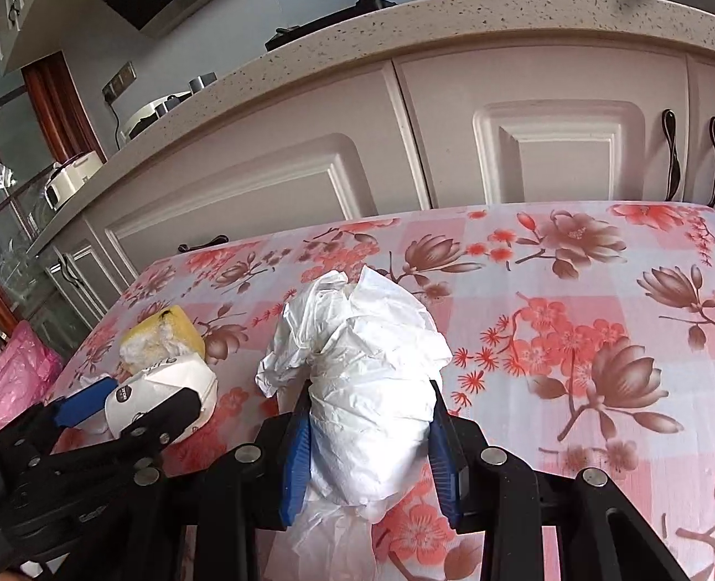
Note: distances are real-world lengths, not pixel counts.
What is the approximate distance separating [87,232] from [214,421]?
74.7 cm

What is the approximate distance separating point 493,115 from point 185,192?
42.5 cm

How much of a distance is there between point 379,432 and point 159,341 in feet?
0.672

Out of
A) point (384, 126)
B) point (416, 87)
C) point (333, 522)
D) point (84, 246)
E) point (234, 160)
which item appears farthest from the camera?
point (84, 246)

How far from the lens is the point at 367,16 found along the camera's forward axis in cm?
21.7

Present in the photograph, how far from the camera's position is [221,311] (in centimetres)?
31.3

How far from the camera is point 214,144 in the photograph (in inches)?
14.80

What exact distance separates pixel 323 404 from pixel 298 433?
0.052 ft

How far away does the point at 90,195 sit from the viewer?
0.492 m

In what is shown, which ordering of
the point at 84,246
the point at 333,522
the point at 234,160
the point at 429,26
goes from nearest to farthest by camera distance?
the point at 333,522 → the point at 429,26 → the point at 234,160 → the point at 84,246

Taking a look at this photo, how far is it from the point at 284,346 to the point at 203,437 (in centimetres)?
12.5

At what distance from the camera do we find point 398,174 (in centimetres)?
34.3

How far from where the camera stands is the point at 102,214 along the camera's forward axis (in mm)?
562

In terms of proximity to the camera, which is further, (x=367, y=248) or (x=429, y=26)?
(x=367, y=248)

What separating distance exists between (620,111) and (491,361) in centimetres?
26.8

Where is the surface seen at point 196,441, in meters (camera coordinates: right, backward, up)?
(-0.109, -0.194, -0.099)

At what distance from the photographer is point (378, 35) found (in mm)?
227

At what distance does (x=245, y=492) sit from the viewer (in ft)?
0.209

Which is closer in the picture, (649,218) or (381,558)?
(381,558)

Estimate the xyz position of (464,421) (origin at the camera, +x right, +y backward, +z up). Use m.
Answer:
(0.031, -0.092, -0.038)

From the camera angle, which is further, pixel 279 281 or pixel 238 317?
pixel 279 281

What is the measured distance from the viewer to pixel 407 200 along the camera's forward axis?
1.184 feet

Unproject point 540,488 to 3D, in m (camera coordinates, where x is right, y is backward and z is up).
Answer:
(0.045, -0.064, -0.048)
